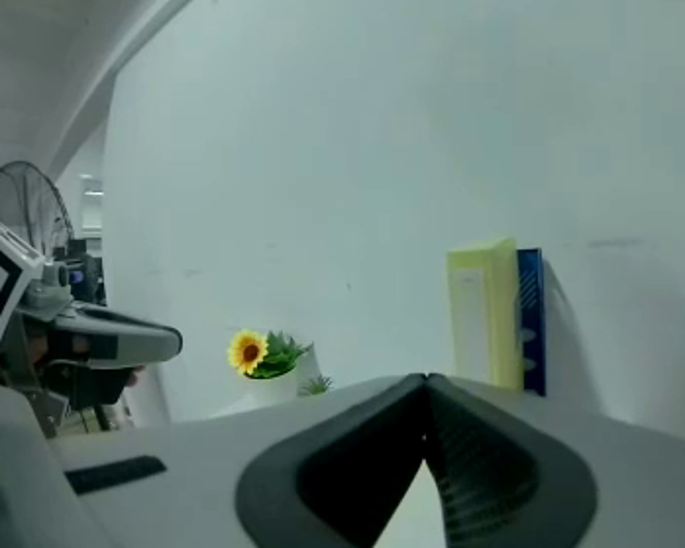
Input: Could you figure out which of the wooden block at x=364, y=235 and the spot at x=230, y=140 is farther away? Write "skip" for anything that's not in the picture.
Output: skip
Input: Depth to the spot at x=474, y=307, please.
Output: 213 millimetres from the camera.
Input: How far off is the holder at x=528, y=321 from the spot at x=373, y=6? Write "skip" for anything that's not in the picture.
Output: I'd say 699 millimetres.
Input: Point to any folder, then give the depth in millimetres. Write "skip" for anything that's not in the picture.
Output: x=485, y=313, 208 millimetres
